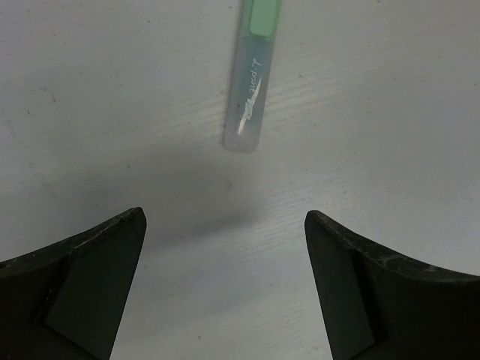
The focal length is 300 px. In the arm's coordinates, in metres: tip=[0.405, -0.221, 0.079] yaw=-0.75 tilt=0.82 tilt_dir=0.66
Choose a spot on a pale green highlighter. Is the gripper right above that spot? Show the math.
Pale green highlighter: pixel (260, 14)
Going straight down, the gripper lands at: (213, 199)
Error right in the picture ≈ 0.028 m
Error up in the picture ≈ 0.119 m
Picture right, in the arm's axes = (cos(yaw), sin(yaw)) = (cos(-0.75), sin(-0.75)) = (0.732, -0.682)
Picture up, in the arm's axes = (-sin(yaw), cos(yaw)) = (0.682, 0.732)
Move = error right × picture right + error up × picture up = 0.028 × (0.732, -0.682) + 0.119 × (0.682, 0.732) = (0.102, 0.068) m
Goal = tip + move = (0.405, -0.221) + (0.102, 0.068) = (0.507, -0.153) m
Distance to move = √(0.102² + 0.068²) = 0.123 m
Lined up (within 0.02 m)? 0.123 ≥ 0.02, so no
